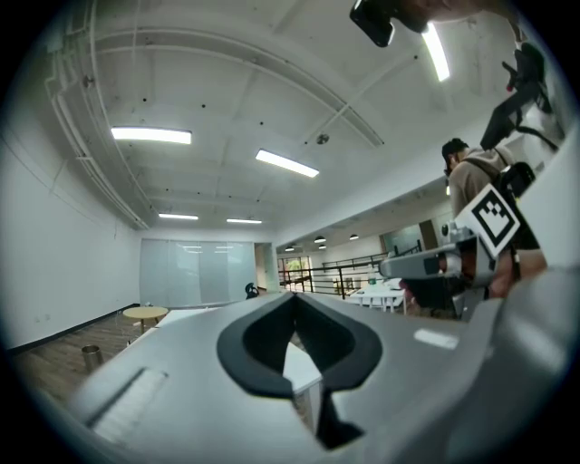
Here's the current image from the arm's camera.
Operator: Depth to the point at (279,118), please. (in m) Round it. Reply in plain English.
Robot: 2.0 metres, roughly.
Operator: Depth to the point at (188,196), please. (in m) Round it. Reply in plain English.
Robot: 3.7 metres, roughly.
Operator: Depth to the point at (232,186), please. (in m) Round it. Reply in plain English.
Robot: 3.8 metres, roughly.
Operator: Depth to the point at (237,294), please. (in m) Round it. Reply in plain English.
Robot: 4.5 metres, roughly.
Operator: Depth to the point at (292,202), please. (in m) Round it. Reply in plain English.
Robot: 5.0 metres, roughly.
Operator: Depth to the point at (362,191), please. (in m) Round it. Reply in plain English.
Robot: 2.8 metres, roughly.
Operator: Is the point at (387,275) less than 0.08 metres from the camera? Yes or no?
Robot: no
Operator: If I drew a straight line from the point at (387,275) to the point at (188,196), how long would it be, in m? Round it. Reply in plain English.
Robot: I'd say 5.0 metres.
